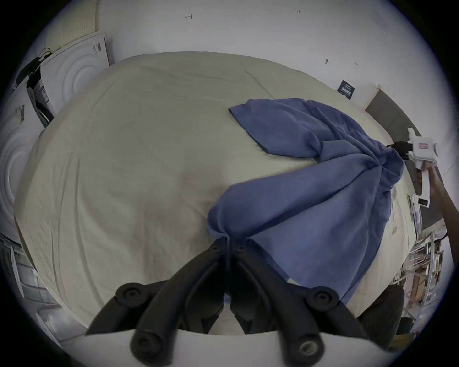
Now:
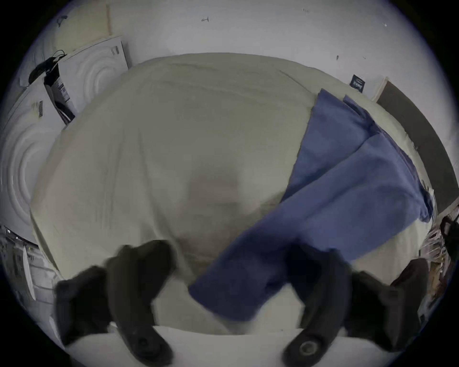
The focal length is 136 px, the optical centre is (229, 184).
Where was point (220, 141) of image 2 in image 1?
[126, 172]
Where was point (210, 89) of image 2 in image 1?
[148, 101]
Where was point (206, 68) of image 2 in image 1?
[166, 71]
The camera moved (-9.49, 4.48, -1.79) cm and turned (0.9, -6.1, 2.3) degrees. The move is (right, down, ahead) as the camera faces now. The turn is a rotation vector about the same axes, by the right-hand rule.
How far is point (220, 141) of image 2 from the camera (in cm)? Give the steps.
In image 1: (126, 172)
Lens distortion: too large to triangulate
Depth by eye: about 15.8 cm
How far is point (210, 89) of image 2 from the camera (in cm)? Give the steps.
In image 1: (148, 101)
Lens distortion: too large to triangulate
Depth by eye: about 22.6 cm
